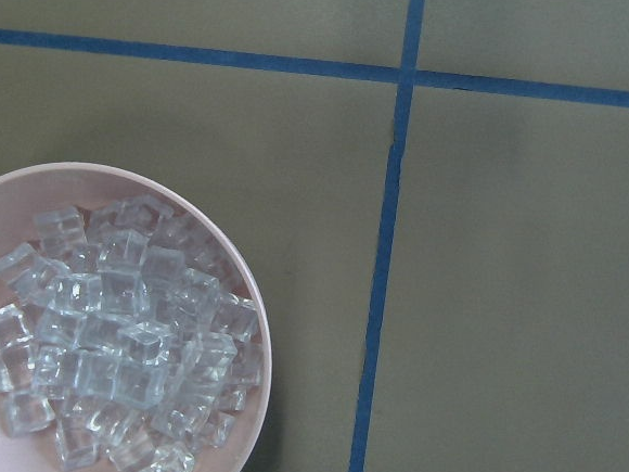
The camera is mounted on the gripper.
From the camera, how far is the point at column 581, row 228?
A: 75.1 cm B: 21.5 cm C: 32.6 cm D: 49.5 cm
C

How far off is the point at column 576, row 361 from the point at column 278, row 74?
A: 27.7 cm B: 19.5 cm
A

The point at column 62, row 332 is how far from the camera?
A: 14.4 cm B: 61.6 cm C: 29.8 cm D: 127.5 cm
C

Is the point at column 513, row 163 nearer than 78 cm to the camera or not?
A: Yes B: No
A

